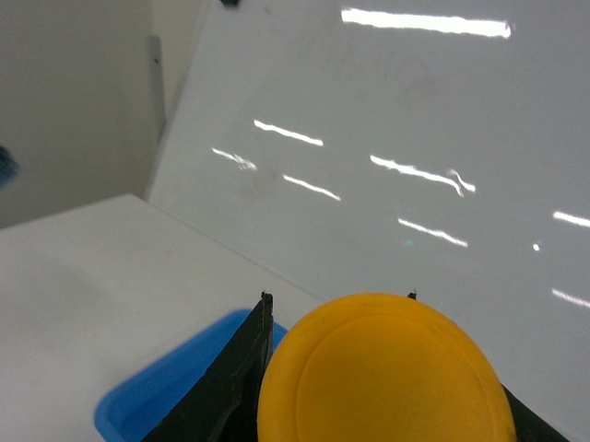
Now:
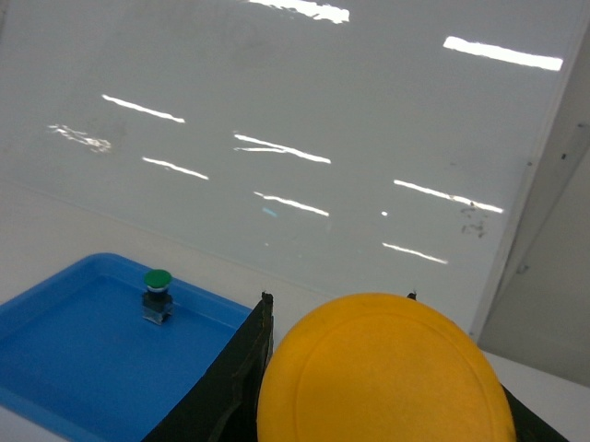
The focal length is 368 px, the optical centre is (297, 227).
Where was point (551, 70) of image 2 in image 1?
out of view
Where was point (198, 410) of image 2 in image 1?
on the gripper
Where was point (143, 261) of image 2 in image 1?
[286, 318]
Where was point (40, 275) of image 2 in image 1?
[193, 323]
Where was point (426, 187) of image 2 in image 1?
out of view
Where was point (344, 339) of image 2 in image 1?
moved
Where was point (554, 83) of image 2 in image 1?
out of view
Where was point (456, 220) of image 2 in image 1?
out of view
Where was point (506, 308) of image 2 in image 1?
out of view
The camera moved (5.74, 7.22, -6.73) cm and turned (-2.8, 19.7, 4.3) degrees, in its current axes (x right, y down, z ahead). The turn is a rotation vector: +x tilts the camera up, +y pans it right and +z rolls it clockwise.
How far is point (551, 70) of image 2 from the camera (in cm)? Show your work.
In image 1: out of view, so can't triangulate
Depth ≈ 61.1 cm
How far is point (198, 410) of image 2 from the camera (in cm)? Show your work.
In image 1: it moves with the camera, so can't triangulate
Depth ≈ 6.1 cm
